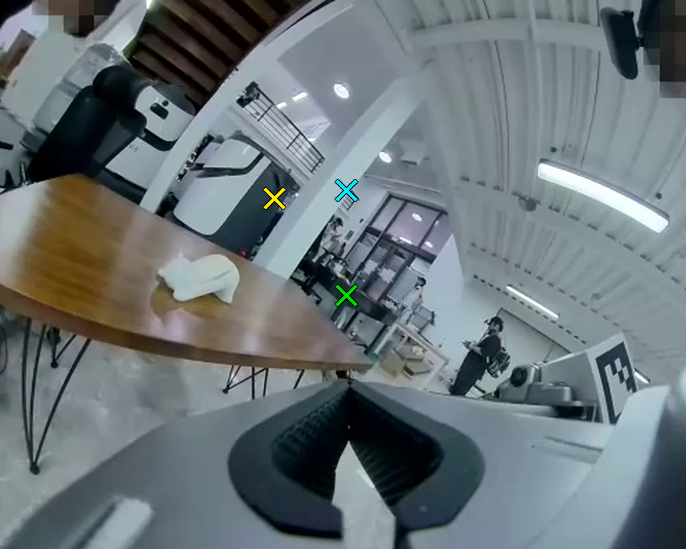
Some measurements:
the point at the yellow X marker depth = 1.63 m
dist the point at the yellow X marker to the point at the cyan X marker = 0.61 m
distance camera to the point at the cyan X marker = 1.46 m
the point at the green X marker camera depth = 1.63 m
